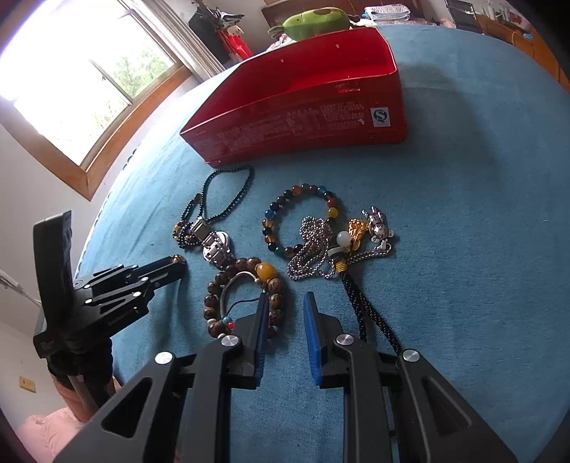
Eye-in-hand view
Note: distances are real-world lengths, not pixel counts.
Operator: Give an estimate of the distance between pixel (117,345) and pixel (294,182).
Robot: 32.4 centimetres
Operator: Give an estimate of the distance between pixel (428,347) and pixel (322,334).
Robot: 7.5 centimetres
Operator: Give an estimate of the distance between pixel (396,363) and pixel (401,367).
Robot: 0.5 centimetres
